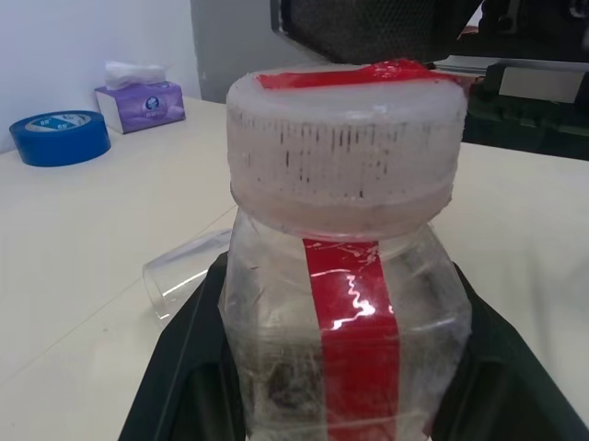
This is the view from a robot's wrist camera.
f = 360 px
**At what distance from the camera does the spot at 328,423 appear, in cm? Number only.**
6.3

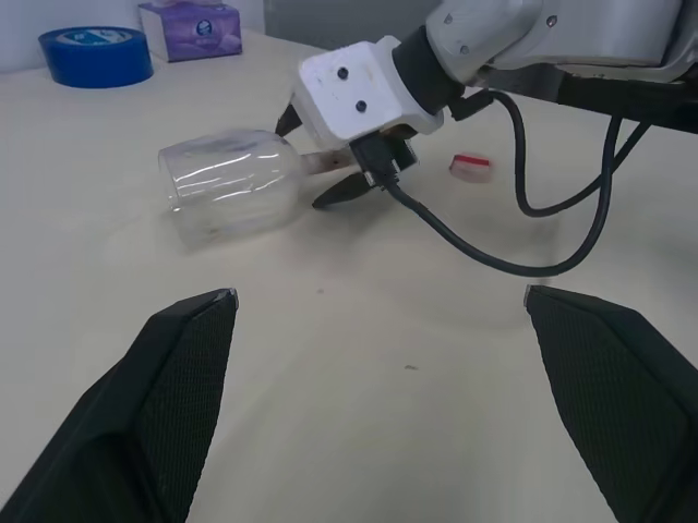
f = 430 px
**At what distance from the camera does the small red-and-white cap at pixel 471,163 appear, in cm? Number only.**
40.0

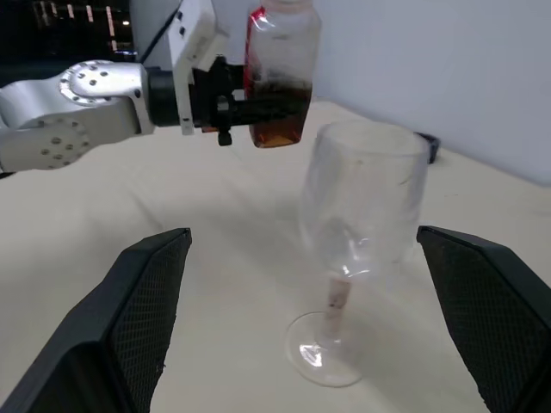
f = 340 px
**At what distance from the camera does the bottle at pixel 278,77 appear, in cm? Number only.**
28.8

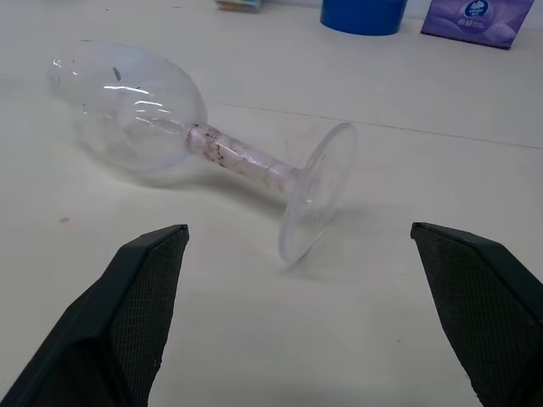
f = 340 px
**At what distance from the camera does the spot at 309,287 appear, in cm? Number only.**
15.5

